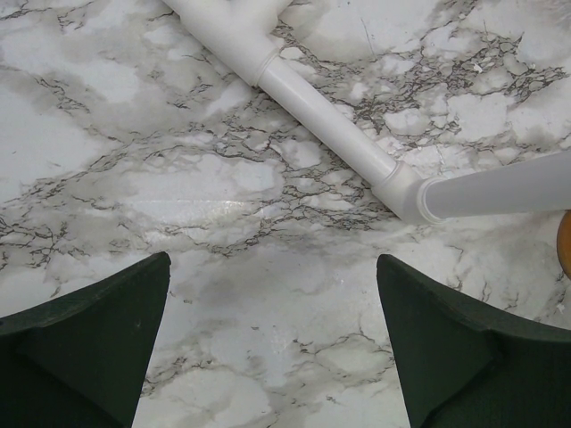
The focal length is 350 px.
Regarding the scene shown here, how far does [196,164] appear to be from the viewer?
0.861ft

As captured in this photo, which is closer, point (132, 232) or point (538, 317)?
point (132, 232)

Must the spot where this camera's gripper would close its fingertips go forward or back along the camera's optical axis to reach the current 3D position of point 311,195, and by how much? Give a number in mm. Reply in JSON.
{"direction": "forward", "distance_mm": 126}

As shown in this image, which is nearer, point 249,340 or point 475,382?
point 475,382

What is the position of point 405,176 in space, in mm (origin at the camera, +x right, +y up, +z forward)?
(84, 31, 252)

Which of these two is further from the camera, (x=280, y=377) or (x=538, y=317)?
(x=538, y=317)

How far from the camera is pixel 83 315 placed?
0.285 ft

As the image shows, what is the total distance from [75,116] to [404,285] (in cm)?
25.4

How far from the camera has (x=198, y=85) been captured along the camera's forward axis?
26.5 centimetres

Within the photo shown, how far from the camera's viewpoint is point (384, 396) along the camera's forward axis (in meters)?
0.279

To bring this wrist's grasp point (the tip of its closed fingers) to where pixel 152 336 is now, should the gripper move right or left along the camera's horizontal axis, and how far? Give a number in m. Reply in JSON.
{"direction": "left", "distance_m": 0.045}

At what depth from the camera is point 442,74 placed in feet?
0.971

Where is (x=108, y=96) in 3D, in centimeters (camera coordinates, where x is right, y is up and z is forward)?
(-13.2, 8.9, 25.4)

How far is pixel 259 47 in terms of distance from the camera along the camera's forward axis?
0.783 feet

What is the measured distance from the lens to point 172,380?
25.5 cm

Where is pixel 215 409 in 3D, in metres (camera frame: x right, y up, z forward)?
(-0.054, -0.143, 0.258)

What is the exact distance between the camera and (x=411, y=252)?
0.286 metres

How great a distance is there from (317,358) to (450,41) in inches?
11.31

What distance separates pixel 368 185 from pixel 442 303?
0.199m

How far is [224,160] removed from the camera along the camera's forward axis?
26.6 cm

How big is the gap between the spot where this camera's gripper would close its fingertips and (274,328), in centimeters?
13.5

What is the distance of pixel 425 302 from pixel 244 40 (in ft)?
0.698

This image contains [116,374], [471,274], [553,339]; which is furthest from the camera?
[471,274]

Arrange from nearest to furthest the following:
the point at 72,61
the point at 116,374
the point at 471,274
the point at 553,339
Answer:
the point at 553,339
the point at 116,374
the point at 72,61
the point at 471,274

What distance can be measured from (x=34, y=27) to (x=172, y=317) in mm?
231

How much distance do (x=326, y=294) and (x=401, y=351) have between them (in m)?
0.155

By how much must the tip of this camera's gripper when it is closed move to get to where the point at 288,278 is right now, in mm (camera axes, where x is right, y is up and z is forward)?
(7, -28, 121)
